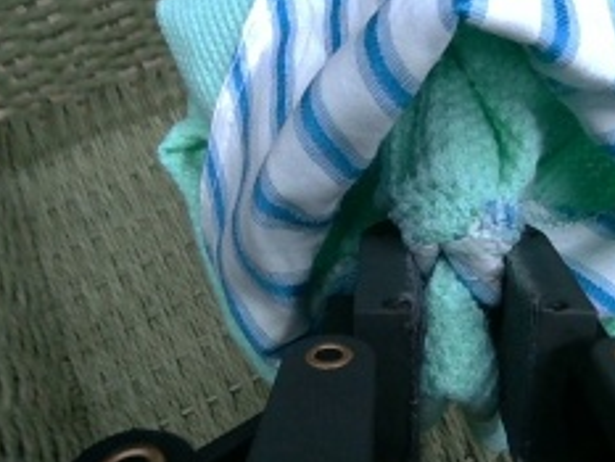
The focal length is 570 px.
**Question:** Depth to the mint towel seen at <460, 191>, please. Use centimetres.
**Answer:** Roughly 8.9 cm

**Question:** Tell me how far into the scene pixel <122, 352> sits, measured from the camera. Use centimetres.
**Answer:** Roughly 27.3 cm

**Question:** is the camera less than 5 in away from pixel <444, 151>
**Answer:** Yes

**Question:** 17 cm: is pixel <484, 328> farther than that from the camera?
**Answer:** No

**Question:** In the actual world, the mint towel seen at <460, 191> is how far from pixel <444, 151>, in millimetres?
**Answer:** Roughly 7 mm

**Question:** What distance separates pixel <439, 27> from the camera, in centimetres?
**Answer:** Roughly 6.5 cm

